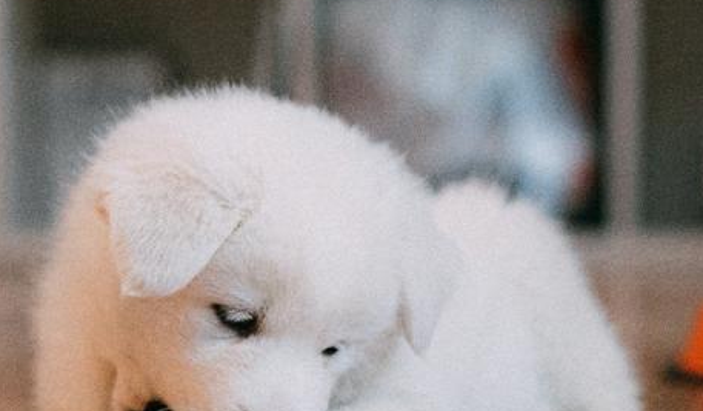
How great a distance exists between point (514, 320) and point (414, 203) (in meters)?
0.30

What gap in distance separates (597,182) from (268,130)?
3.13m

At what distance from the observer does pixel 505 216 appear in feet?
6.18

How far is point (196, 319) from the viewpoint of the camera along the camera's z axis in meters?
1.29

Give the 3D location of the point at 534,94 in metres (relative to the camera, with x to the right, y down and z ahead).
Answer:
(0.45, -0.27, 4.51)

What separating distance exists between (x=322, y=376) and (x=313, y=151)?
0.62 feet

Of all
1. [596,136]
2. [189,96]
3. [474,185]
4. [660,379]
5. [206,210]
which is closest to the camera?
[206,210]

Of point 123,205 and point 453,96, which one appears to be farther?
point 453,96

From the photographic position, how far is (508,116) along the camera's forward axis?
453 centimetres

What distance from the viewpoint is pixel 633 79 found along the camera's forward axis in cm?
438

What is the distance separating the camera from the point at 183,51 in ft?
15.9

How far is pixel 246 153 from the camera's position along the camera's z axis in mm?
1357

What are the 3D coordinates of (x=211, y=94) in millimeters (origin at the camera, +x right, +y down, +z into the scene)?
(-117, -93, 1547)

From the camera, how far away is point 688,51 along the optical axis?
4.74 m

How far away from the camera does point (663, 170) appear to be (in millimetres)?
4635

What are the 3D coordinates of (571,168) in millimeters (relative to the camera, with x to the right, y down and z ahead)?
(539, -90, 4487)

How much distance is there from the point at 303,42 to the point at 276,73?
166 mm

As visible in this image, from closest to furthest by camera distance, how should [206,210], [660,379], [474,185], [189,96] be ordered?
[206,210] < [189,96] < [474,185] < [660,379]

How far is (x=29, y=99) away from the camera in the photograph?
4.69 m

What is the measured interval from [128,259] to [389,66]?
3297 mm

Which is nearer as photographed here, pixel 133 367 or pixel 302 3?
pixel 133 367

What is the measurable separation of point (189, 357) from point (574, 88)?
330cm

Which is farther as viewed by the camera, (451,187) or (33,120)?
(33,120)
